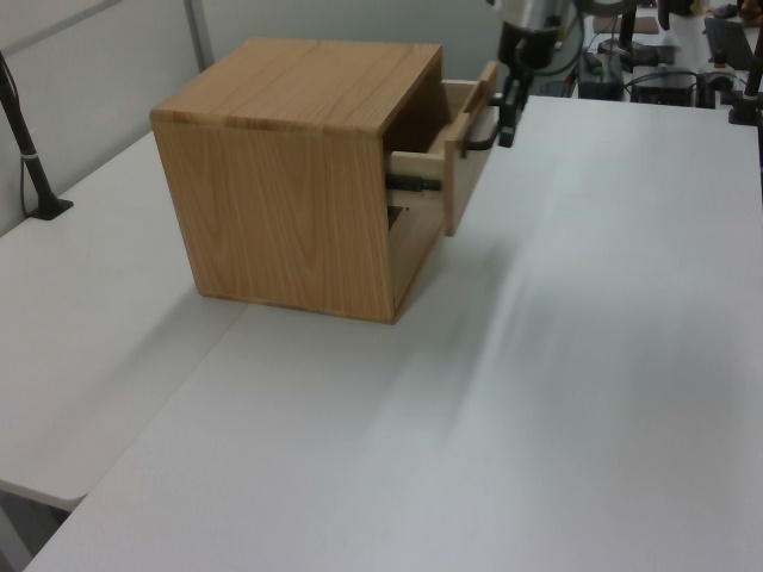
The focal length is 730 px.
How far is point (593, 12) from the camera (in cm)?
83.6
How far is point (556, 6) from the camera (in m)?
0.920
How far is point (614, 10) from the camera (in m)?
0.820
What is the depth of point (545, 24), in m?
0.931
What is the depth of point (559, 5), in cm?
92.1
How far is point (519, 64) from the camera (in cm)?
97.2
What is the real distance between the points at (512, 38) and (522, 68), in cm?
4.1
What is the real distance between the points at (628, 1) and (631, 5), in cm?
0.8
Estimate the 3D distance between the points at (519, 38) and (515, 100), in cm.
7.9
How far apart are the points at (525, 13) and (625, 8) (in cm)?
14.6
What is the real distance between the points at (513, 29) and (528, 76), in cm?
8.1
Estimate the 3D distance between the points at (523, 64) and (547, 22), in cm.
6.3
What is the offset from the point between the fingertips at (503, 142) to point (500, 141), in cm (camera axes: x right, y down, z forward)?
-0.7, 0.1, -1.2
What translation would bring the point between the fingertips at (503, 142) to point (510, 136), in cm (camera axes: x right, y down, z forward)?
0.8, -0.5, -1.6
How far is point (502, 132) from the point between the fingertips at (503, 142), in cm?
2.5
